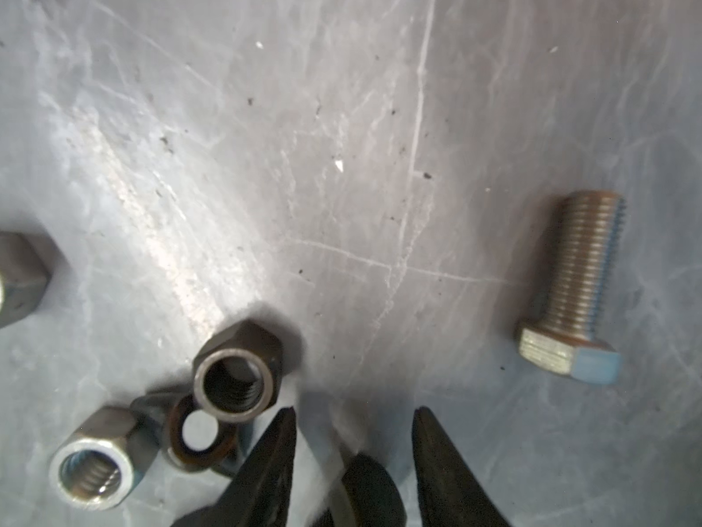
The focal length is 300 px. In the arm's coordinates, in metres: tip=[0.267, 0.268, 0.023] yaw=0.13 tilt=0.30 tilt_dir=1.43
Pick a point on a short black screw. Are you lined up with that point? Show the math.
Short black screw: pixel (366, 478)
Where the gripper would land: (348, 403)
Offset right in the image ≈ 0.005 m
Offset up in the image ≈ -0.020 m
Image right, in the arm's axes = (cos(yaw), sin(yaw)) = (cos(0.13), sin(0.13)) = (0.992, 0.130)
Image up, in the arm's axes = (-sin(yaw), cos(yaw)) = (-0.130, 0.992)
Move = offset right · image right + offset up · image up = 0.005 · (0.992, 0.130) + (-0.020) · (-0.130, 0.992) = (0.008, -0.019) m
Goal = tip + move = (0.267, 0.268) + (0.008, -0.019) = (0.275, 0.249) m
Length of the move = √(0.008² + (-0.019)²) = 0.021 m
Lined up (within 0.02 m)? 0.021 ≥ 0.02, so no
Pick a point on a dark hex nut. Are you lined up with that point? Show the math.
Dark hex nut: pixel (238, 368)
Where the gripper would land: (348, 403)
Offset right in the image ≈ -0.035 m
Offset up in the image ≈ 0.016 m
Image right, in the arm's axes = (cos(yaw), sin(yaw)) = (cos(0.13), sin(0.13)) = (0.992, 0.130)
Image up, in the arm's axes = (-sin(yaw), cos(yaw)) = (-0.130, 0.992)
Move = offset right · image right + offset up · image up = -0.035 · (0.992, 0.130) + 0.016 · (-0.130, 0.992) = (-0.037, 0.011) m
Goal = tip + move = (0.267, 0.268) + (-0.037, 0.011) = (0.230, 0.279) m
Length of the move = √((-0.037)² + 0.011²) = 0.039 m
Lined up (within 0.02 m)? 0.039 ≥ 0.02, so no
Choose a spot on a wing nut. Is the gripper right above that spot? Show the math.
Wing nut: pixel (199, 433)
Where the gripper would land: (348, 403)
Offset right in the image ≈ -0.045 m
Offset up in the image ≈ 0.002 m
Image right, in the arm's axes = (cos(yaw), sin(yaw)) = (cos(0.13), sin(0.13)) = (0.992, 0.130)
Image up, in the arm's axes = (-sin(yaw), cos(yaw)) = (-0.130, 0.992)
Move = offset right · image right + offset up · image up = -0.045 · (0.992, 0.130) + 0.002 · (-0.130, 0.992) = (-0.045, -0.004) m
Goal = tip + move = (0.267, 0.268) + (-0.045, -0.004) = (0.222, 0.264) m
Length of the move = √((-0.045)² + (-0.004)²) = 0.045 m
Lined up (within 0.02 m)? 0.045 ≥ 0.02, so no
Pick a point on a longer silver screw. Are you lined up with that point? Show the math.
Longer silver screw: pixel (577, 280)
Where the gripper would land: (348, 403)
Offset right in the image ≈ 0.065 m
Offset up in the image ≈ 0.044 m
Image right, in the arm's axes = (cos(yaw), sin(yaw)) = (cos(0.13), sin(0.13)) = (0.992, 0.130)
Image up, in the arm's axes = (-sin(yaw), cos(yaw)) = (-0.130, 0.992)
Move = offset right · image right + offset up · image up = 0.065 · (0.992, 0.130) + 0.044 · (-0.130, 0.992) = (0.059, 0.052) m
Goal = tip + move = (0.267, 0.268) + (0.059, 0.052) = (0.326, 0.320) m
Length of the move = √(0.059² + 0.052²) = 0.079 m
Lined up (within 0.02 m)? 0.079 ≥ 0.02, so no
